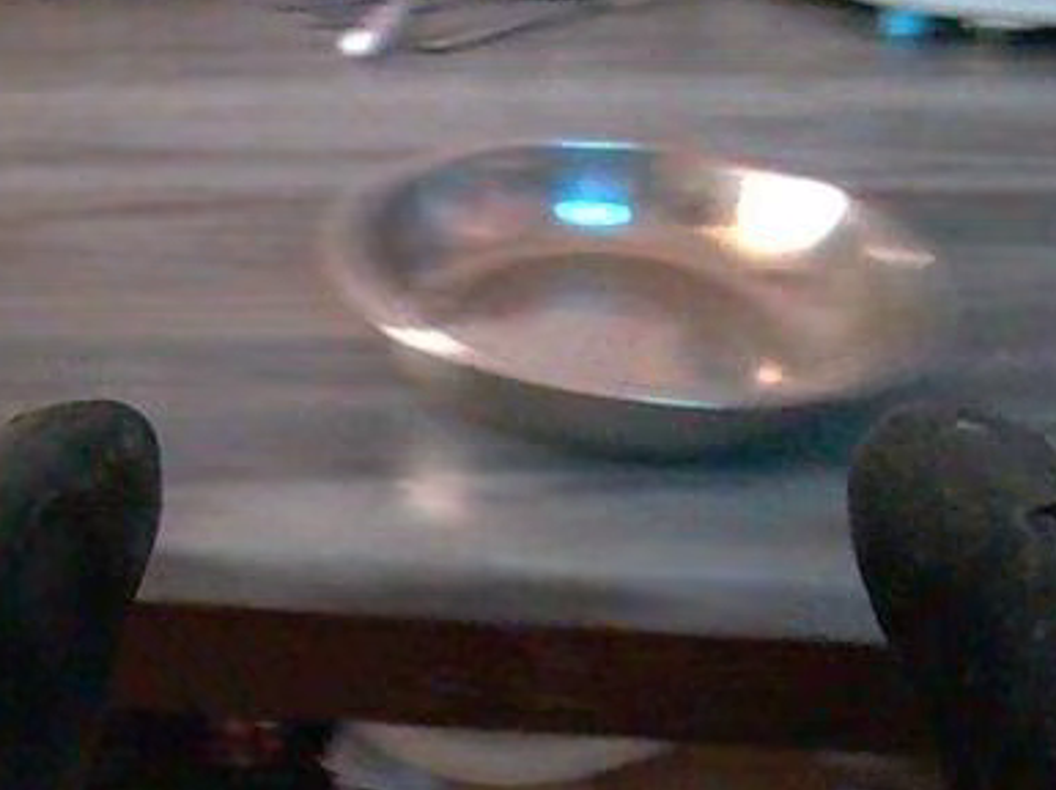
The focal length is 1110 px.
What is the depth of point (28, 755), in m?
0.072
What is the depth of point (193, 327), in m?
0.279
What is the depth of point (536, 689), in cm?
22.2
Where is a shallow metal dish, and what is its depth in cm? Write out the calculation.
Position in the image: (615, 297)
Edge pixels: (349, 298), (944, 298)
Size in pixels = 944 − 349 = 595 px
Actual size ≈ 13.8 cm
Distance from the camera = focal length × actual size ÷ size in pixels = 1110 × 13.8 ÷ 595 = 25.7 cm
